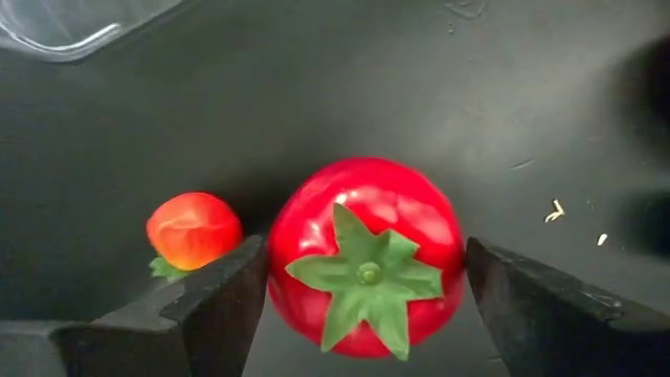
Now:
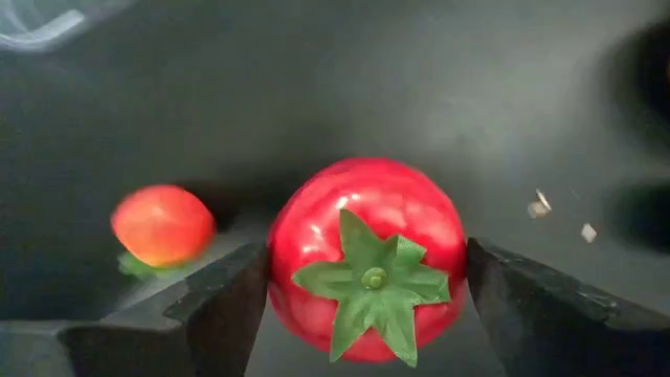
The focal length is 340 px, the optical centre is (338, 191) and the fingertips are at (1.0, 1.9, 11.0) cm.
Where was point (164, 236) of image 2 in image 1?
[193, 240]
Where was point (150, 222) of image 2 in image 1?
[181, 227]
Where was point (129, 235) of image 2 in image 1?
[160, 240]
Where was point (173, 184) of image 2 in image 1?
[202, 192]
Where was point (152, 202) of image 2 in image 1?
[183, 209]
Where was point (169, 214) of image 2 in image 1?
[197, 220]
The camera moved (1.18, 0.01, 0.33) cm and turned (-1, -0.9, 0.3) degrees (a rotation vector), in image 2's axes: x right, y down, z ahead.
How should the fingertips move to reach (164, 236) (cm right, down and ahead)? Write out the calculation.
Same point in image 1: (193, 240)
Lens distortion: small
Without the rotation = (193, 240) rotated by (1, 0.9, -0.3) degrees = (200, 234)
Parallax in x = 200 − 164 = 36 px
Pixels from centre = 200 − 338 = -138 px
Depth = (focal length × move right − pixels from centre × move ahead) ÷ parallax = (340 × 1.18 − (-138) × 0.33) ÷ 36 = (401.2 − (-45.54)) ÷ 36 = 446.74 ÷ 36 = 12.4 cm
Right of the camera = (x − centre x) × depth ÷ focal length = (164 − 338) × 12.4 ÷ 340 = -6.3 cm
Down from the camera = (y − centre y) × depth ÷ focal length = (236 − 191) × 12.4 ÷ 340 = 1.6 cm
Offset = (right, down, depth) − fingertips = (-6.3, 1.6, 12.4) − (1.0, 1.9, 11.0) = (-7.3, -0.3, 1.4) cm
Between the fingers? no
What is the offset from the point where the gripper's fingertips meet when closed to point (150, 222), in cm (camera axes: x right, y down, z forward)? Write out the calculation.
Same point in image 1: (181, 227)
Lens distortion: small
Without the rotation = (181, 227) rotated by (1, 0.9, -0.3) degrees = (188, 222)
Parallax in x = 188 − 150 = 38 px
Pixels from centre = 188 − 338 = -150 px
Depth = (focal length × move right − pixels from centre × move ahead) ÷ parallax = (340 × 1.18 − (-150) × 0.33) ÷ 38 = (401.2 − (-49.5)) ÷ 38 = 450.7 ÷ 38 = 11.9 cm
Right of the camera = (x − centre x) × depth ÷ focal length = (150 − 338) × 11.9 ÷ 340 = -6.6 cm
Down from the camera = (y − centre y) × depth ÷ focal length = (222 − 191) × 11.9 ÷ 340 = 1.1 cm
Offset = (right, down, depth) − fingertips = (-6.6, 1.1, 11.9) − (1.0, 1.9, 11.0) = (-7.6, -0.8, 0.9) cm
Between the fingers? no
